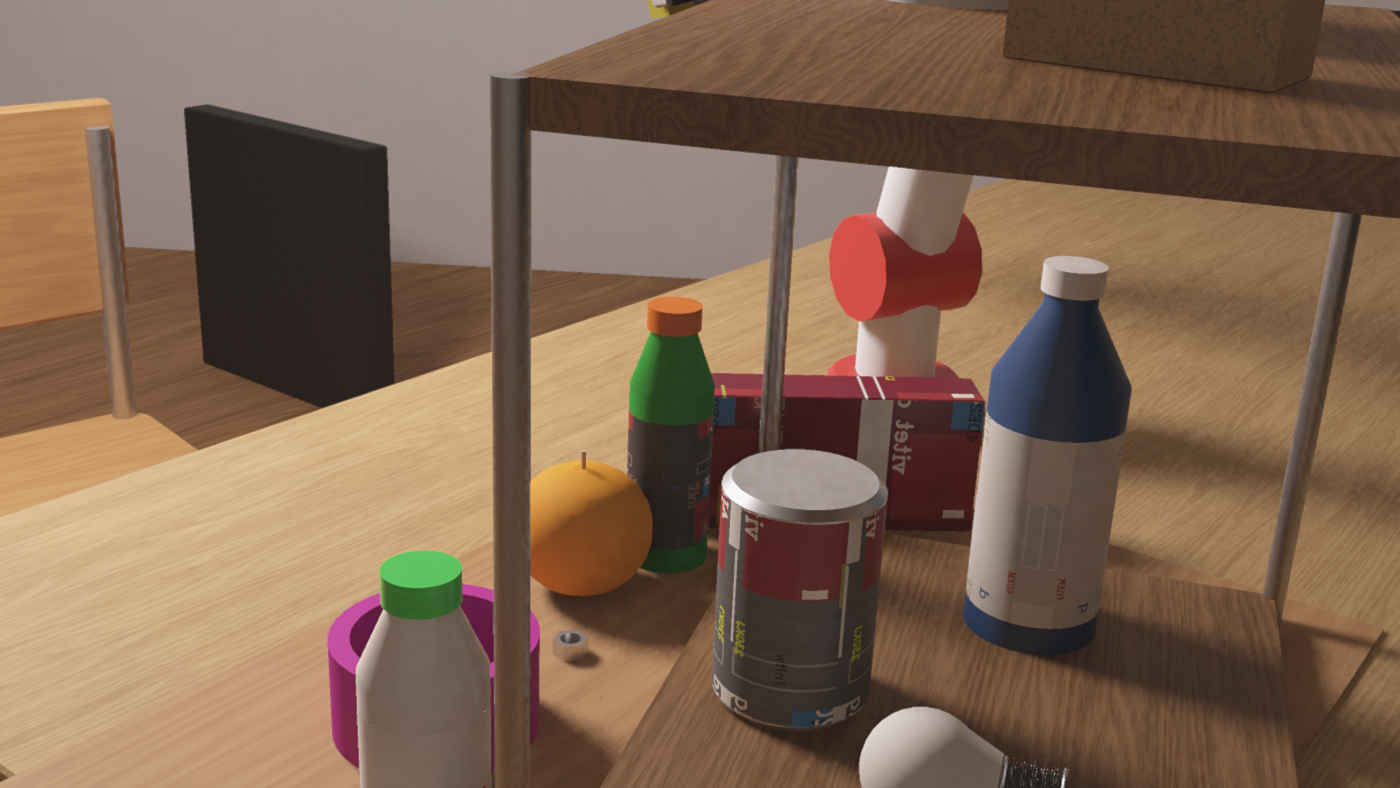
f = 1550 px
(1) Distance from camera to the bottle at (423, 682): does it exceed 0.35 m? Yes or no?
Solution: Yes.
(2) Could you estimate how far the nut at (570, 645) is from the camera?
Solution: 0.774 m.
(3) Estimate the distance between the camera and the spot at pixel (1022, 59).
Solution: 0.523 m.
